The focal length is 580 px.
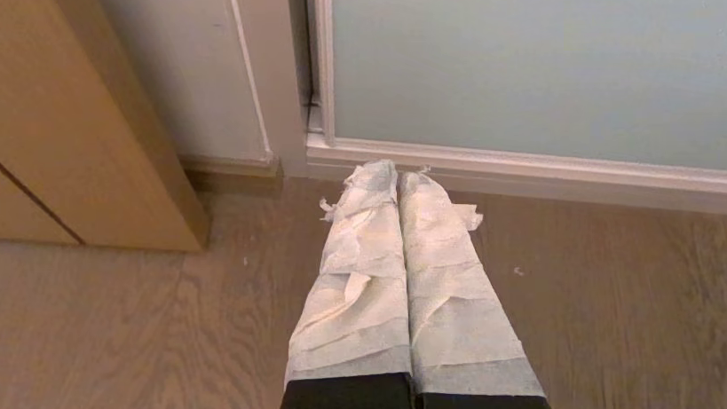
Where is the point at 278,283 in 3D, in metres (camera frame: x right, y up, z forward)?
(-0.108, -0.099, 0.722)

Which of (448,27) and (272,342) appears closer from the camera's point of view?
(448,27)

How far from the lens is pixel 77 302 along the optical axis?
69.9cm

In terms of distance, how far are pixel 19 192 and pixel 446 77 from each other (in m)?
0.459

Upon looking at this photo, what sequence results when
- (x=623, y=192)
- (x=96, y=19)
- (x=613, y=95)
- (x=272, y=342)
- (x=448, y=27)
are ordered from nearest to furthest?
(x=96, y=19)
(x=448, y=27)
(x=613, y=95)
(x=272, y=342)
(x=623, y=192)

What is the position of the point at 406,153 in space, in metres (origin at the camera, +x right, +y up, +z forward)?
(0.053, 0.064, 0.732)

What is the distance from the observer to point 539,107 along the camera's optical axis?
0.642 m

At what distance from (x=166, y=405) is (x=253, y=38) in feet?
1.389

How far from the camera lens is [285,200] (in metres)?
0.772

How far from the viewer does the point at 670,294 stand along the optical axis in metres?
0.741

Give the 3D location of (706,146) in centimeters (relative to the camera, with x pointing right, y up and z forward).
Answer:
(40.0, 6.7, 69.1)

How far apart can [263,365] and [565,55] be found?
0.472m

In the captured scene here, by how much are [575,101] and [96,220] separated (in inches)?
21.41

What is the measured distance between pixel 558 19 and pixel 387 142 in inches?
10.74

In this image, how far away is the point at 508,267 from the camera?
29.36 inches

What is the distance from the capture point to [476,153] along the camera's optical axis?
0.738 metres

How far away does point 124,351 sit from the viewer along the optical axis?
0.676m

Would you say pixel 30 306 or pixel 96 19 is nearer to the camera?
pixel 96 19

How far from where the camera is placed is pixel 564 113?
64.6 centimetres

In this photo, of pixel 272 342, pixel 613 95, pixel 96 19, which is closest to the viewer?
pixel 96 19

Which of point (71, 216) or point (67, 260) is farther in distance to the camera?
point (67, 260)

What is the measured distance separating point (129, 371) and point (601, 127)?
2.021 feet

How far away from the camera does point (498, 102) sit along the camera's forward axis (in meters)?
0.637
